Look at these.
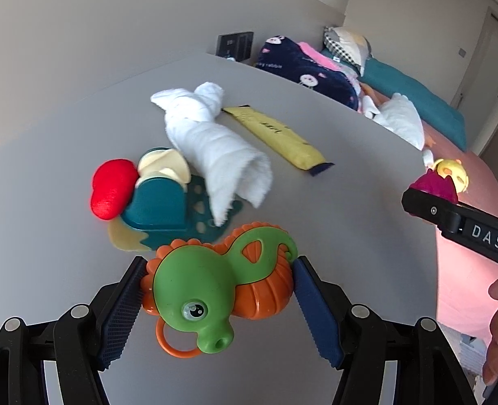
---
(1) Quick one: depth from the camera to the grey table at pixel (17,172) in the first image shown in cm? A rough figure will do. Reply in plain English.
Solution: Seen from the camera, the grey table at pixel (17,172) in the first image shown lies at a depth of 17 cm.
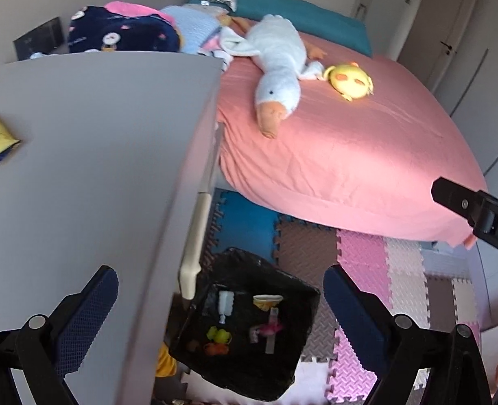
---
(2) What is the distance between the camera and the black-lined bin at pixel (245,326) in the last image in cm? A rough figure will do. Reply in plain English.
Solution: The black-lined bin at pixel (245,326) in the last image lies at roughly 78 cm from the camera.
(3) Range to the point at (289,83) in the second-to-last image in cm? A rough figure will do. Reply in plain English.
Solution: Looking through the camera, the point at (289,83) in the second-to-last image is about 44 cm away.
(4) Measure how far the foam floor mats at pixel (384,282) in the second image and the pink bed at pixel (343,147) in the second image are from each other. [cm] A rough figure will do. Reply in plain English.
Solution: The Euclidean distance from the foam floor mats at pixel (384,282) in the second image to the pink bed at pixel (343,147) in the second image measures 67 cm.
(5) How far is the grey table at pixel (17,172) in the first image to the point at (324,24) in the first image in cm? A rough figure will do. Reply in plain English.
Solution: Measured point to point, the grey table at pixel (17,172) in the first image and the point at (324,24) in the first image are 180 cm apart.
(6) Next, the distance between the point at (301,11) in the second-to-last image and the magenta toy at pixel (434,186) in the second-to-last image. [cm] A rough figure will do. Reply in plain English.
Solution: Measured point to point, the point at (301,11) in the second-to-last image and the magenta toy at pixel (434,186) in the second-to-last image are 111 cm apart.
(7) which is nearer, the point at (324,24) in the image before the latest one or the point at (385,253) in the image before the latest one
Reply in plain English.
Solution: Comparing how far the point at (324,24) in the image before the latest one and the point at (385,253) in the image before the latest one are from the camera, the nearer is the point at (385,253) in the image before the latest one.
